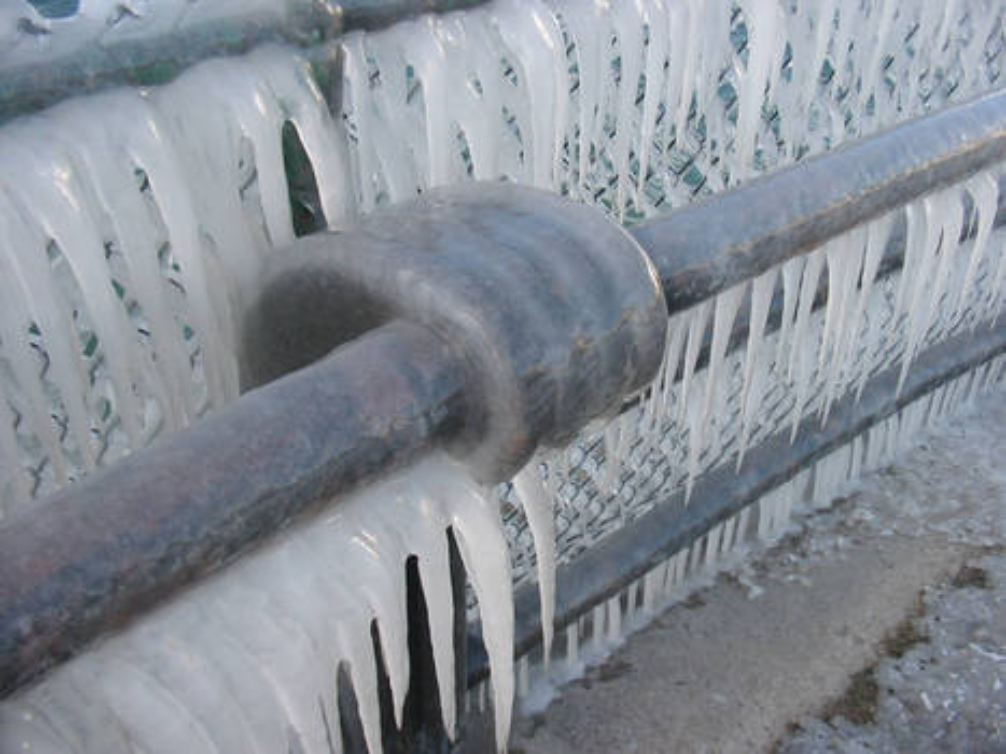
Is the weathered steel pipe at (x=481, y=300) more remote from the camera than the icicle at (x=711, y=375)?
no
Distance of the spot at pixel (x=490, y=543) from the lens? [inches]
I'd say 31.2 in.
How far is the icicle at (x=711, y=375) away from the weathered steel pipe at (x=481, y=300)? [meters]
About 0.347 m apart.
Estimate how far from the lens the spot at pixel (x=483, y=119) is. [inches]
Maybe 38.0 in.
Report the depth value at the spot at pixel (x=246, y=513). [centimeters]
Depth: 66.1 cm.
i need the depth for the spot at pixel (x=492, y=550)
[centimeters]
Roughly 79.4 cm.
